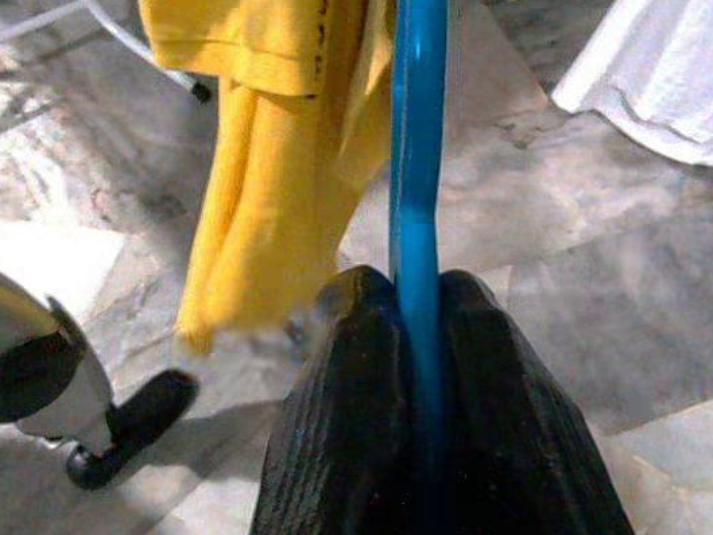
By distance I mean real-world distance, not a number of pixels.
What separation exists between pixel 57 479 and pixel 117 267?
30.5 centimetres

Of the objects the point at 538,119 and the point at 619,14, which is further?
the point at 538,119

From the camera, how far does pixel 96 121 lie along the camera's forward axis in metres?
0.971

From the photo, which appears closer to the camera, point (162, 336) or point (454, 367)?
point (454, 367)

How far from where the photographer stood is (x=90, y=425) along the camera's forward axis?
572 millimetres

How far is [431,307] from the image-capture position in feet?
0.256

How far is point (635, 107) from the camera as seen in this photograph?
2.638 ft

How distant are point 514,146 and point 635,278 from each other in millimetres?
307

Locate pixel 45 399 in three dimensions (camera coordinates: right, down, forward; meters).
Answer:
(-0.255, 0.109, 0.449)

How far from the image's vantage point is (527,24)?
3.661ft

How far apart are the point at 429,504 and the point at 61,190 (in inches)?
38.64

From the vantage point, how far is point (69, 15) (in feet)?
3.591

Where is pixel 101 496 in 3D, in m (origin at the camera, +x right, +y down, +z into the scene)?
(-0.323, 0.291, 0.688)

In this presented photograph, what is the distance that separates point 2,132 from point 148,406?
59.1 centimetres

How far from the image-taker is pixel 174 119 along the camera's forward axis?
975mm

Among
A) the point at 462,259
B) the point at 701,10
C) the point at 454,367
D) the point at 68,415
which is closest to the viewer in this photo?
the point at 454,367

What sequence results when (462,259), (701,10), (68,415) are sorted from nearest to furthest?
(68,415) → (701,10) → (462,259)

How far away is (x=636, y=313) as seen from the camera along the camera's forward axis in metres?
0.827

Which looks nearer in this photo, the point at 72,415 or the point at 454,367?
the point at 454,367

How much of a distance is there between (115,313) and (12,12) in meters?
0.713

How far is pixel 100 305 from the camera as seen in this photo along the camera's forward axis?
808mm

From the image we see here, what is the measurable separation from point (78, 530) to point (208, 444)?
0.591 ft

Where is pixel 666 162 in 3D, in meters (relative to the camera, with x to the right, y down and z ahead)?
(0.551, -0.187, 0.960)
